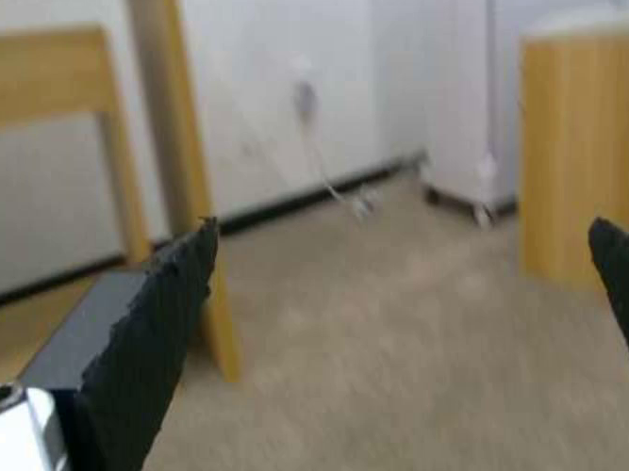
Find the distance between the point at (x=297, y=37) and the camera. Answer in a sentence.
The point at (x=297, y=37) lies at roughly 154.4 cm from the camera.

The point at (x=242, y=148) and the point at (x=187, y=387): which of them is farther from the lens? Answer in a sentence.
Of the point at (x=242, y=148) and the point at (x=187, y=387), the more remote from the camera is the point at (x=242, y=148).

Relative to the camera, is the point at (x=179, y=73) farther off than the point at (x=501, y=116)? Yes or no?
no

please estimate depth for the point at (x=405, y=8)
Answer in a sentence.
Along the camera's viewing axis, the point at (x=405, y=8) is 169.4 cm out.

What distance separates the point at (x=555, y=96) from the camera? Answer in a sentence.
The camera is separated from the point at (x=555, y=96) by 86.4 cm.

